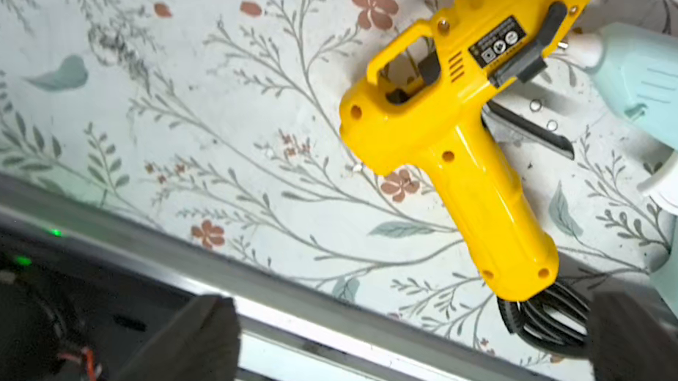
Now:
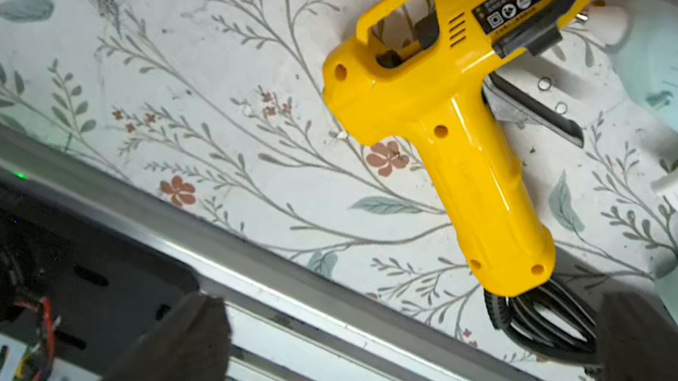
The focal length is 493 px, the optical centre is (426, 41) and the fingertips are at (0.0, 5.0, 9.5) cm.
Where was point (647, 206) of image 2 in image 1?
[636, 206]
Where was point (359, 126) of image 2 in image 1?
[374, 158]
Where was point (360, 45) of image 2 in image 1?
[372, 86]
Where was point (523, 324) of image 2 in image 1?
[536, 327]
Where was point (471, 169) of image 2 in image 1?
[477, 188]
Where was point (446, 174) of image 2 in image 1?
[455, 195]
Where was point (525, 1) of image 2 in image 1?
[513, 37]
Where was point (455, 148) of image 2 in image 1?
[462, 170]
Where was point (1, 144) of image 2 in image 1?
[40, 206]
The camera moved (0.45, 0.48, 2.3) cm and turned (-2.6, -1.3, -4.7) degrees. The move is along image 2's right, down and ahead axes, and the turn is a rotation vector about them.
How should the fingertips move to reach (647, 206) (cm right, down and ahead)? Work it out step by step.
In image 1: (636, 206)
Lens distortion: small, but non-square pixels can throw off triangulation
Estimated depth: about 19.9 cm
Right of the camera: about 9.0 cm
Down from the camera: about 6.3 cm
Offset = (right, down, depth) - fingertips = (9.0, 6.3, 19.9) - (0.0, 5.0, 9.5) = (9.0, 1.3, 10.4) cm
If I closed now, would that point be between the fingertips? no
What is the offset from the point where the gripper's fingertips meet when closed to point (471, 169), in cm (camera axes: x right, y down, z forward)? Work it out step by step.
In image 1: (477, 188)
Lens distortion: small
With the camera's turn undone = (477, 188) rotated by (2.6, 1.3, 4.7) degrees = (476, 168)
Disparity in x = 476 - 471 = 5 px, too small to triangulate
Estimated depth: about 16.5 cm
Right of the camera: about 1.5 cm
Down from the camera: about 4.0 cm
Offset = (right, down, depth) - fingertips = (1.5, 4.0, 16.5) - (0.0, 5.0, 9.5) = (1.5, -1.0, 7.0) cm
If I closed now, would that point be between the fingertips? no
